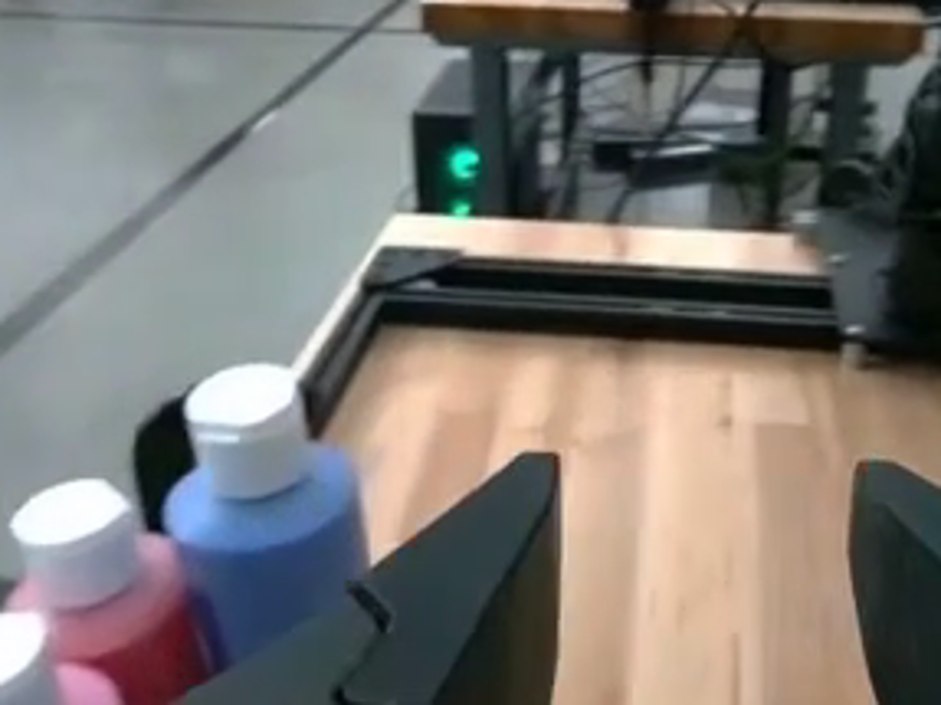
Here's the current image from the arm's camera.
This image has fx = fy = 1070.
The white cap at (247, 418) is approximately 2.7 centimetres in width.
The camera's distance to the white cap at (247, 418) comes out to 26.0 centimetres.
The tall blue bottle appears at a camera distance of 26.7 centimetres.
